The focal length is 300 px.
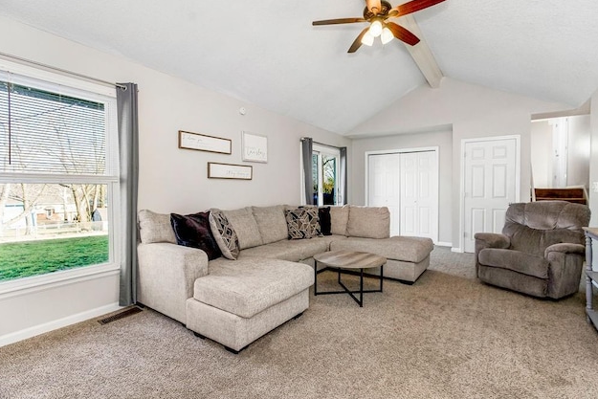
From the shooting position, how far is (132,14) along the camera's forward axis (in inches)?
98.1

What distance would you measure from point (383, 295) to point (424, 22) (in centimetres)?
322

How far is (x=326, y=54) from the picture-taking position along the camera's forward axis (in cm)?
386

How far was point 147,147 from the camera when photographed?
3.12 meters

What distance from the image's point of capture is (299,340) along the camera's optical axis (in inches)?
89.4

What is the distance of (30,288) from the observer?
2369mm

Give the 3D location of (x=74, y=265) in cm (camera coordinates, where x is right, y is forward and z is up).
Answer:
(-202, 270, -59)

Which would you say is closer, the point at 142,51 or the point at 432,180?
the point at 142,51

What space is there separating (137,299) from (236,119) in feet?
8.30

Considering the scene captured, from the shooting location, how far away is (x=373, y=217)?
4316 millimetres

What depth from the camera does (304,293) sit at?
267 cm

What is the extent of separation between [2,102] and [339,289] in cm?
344

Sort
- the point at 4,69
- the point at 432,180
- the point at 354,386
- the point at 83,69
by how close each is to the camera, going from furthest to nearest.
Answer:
1. the point at 432,180
2. the point at 83,69
3. the point at 4,69
4. the point at 354,386

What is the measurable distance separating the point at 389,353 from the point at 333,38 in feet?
11.2

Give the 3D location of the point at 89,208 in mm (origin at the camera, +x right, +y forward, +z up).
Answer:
(-1949, 2786, -79)

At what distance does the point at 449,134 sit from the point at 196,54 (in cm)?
499

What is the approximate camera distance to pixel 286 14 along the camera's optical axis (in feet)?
9.89

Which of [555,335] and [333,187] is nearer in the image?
[555,335]

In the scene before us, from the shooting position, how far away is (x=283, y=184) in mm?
5040

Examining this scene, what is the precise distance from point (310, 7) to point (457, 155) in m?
3.82

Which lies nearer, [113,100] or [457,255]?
[113,100]

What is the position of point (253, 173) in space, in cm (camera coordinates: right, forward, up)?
(-68, 445, 38)

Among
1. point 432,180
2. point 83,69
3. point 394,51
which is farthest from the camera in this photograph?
point 432,180
